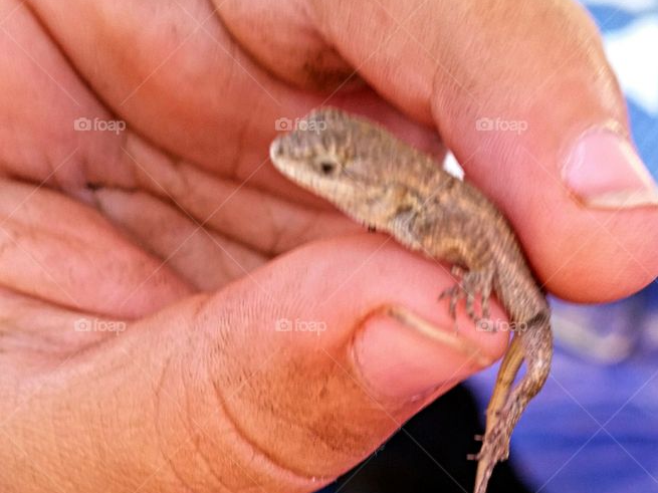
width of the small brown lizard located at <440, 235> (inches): 0.4
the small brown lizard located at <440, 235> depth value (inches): 6.4
